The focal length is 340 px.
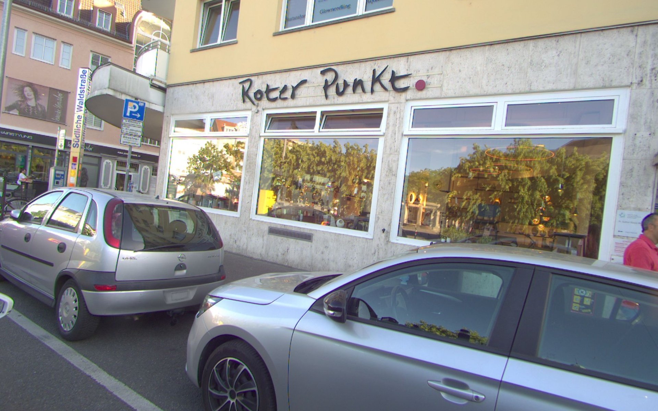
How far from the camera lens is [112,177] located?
24328 millimetres

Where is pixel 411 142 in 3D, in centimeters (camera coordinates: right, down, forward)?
(160, -137, 664)

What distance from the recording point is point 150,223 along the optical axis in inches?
139

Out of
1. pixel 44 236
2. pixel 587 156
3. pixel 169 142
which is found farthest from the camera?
pixel 169 142

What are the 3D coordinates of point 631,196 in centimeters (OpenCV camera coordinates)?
(419, -24, 470)

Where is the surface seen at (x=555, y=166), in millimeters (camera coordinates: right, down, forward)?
(7884, -1641, 11877)

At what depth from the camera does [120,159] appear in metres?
24.5

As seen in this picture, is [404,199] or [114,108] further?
[114,108]

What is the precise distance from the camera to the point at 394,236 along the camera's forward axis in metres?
6.42

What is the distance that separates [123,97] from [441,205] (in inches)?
394

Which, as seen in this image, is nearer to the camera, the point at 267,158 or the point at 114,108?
the point at 267,158

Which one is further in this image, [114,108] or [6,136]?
[6,136]

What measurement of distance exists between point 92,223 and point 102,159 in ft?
82.3

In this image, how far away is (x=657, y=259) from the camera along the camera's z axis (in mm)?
3156

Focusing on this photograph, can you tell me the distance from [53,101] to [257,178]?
72.7 feet

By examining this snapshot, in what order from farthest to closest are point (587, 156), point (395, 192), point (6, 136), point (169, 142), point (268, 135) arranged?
point (6, 136) > point (169, 142) > point (587, 156) > point (268, 135) > point (395, 192)

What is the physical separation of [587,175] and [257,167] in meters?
8.17

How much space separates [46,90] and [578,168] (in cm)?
2893

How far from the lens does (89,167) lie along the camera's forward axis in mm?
23699

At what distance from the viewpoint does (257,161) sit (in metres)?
8.25

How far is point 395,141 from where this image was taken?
21.2 ft

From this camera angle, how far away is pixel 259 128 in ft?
27.0

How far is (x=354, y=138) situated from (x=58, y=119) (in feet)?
79.7
